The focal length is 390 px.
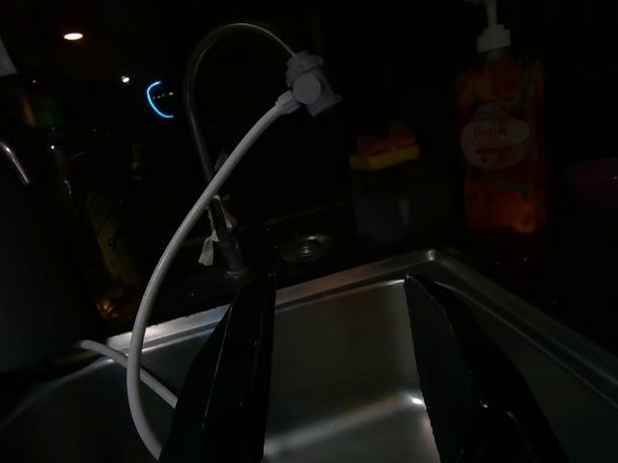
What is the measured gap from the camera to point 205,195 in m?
0.376

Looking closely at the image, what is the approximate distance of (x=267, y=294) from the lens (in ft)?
0.309

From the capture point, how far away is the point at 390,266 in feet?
1.581

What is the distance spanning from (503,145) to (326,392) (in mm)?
351

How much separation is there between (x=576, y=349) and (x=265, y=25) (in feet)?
1.281

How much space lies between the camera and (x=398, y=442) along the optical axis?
1.483 ft

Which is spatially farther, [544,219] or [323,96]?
[544,219]

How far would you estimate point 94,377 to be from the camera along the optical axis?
425 millimetres

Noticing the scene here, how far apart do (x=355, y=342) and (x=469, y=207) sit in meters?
0.213

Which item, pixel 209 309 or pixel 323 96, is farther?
pixel 209 309

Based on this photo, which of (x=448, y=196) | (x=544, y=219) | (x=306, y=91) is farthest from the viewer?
(x=448, y=196)

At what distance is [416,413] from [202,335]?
10.73 inches

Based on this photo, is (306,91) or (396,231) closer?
(306,91)

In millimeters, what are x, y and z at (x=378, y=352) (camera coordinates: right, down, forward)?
(85, 154, 479)

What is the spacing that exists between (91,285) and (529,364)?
1.499ft

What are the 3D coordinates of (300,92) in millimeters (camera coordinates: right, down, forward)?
(-7, -124, 359)

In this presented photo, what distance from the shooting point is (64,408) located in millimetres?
407

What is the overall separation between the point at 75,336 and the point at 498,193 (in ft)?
1.625

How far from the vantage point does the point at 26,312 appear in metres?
0.391

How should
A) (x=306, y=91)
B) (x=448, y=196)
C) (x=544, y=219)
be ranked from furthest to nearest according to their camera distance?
(x=448, y=196) → (x=544, y=219) → (x=306, y=91)

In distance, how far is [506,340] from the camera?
356 mm

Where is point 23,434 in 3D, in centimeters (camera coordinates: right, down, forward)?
(-27.3, 19.9, 37.6)

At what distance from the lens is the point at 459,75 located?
0.433 m
